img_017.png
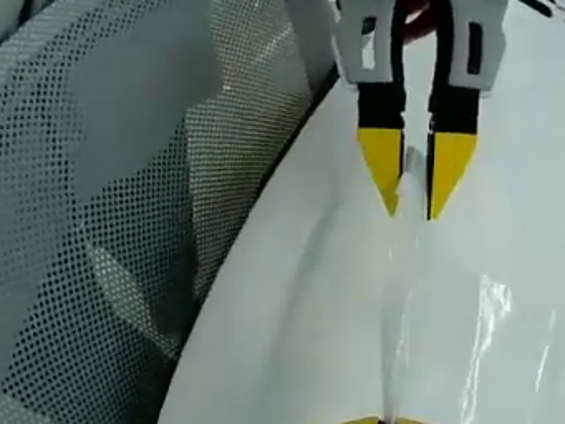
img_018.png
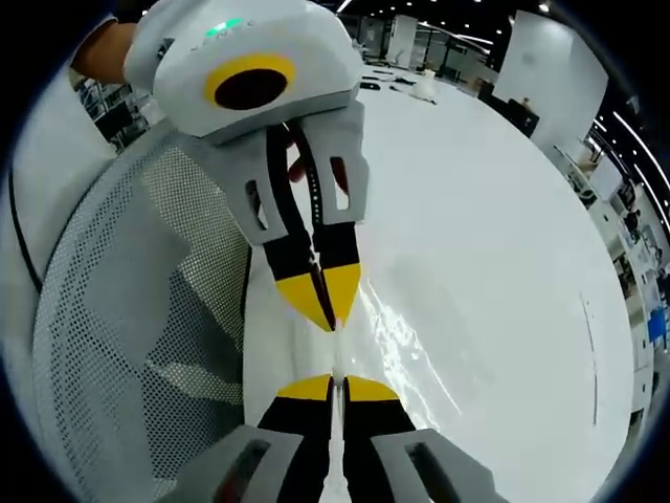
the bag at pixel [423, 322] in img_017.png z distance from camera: 200mm
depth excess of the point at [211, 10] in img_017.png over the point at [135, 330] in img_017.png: 35mm
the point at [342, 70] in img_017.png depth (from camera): 159mm
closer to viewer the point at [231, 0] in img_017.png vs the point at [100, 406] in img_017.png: the point at [100, 406] in img_017.png
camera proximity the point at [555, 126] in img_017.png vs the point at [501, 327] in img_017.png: the point at [501, 327] in img_017.png
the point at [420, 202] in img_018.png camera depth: 286mm
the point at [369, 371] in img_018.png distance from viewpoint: 178mm
